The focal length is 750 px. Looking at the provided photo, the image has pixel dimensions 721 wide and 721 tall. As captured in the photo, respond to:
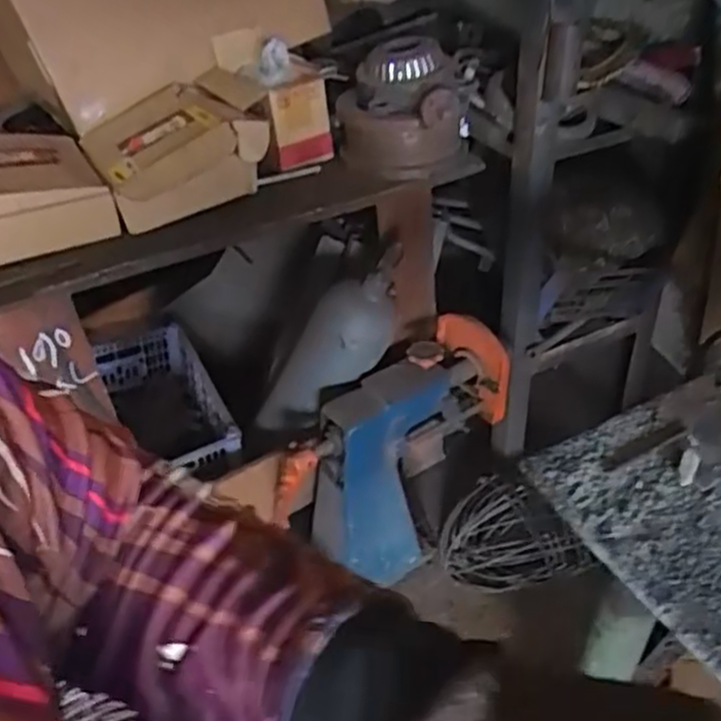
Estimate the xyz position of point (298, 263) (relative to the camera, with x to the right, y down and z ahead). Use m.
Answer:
(-0.136, -0.213, 1.641)

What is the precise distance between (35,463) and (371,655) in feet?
0.43

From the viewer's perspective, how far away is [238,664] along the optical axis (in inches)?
10.40

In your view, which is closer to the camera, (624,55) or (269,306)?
(624,55)

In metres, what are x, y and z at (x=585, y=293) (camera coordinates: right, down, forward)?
(0.446, -0.133, 1.488)

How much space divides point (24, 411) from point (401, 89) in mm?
1036

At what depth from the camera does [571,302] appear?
4.918ft

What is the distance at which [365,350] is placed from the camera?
1.33m

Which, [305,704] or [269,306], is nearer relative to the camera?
[305,704]

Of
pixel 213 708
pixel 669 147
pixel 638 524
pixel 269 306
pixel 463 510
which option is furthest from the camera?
pixel 269 306

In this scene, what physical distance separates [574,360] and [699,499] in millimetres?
1149

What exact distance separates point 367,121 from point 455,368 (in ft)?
1.67

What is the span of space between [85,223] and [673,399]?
87.5cm

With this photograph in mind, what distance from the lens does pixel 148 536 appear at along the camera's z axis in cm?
30.0

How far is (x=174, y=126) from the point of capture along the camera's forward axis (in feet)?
3.79

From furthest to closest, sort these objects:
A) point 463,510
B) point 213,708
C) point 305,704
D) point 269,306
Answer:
point 269,306 > point 463,510 > point 213,708 > point 305,704

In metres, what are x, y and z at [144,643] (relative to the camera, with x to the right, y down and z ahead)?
(-0.084, 0.110, 0.292)

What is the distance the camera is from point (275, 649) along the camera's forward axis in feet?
0.84

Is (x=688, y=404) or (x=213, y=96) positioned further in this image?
(x=213, y=96)

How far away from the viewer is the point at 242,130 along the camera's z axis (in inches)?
43.50

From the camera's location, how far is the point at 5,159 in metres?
1.13

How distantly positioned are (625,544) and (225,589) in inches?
12.51

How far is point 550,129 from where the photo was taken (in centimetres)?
121.6
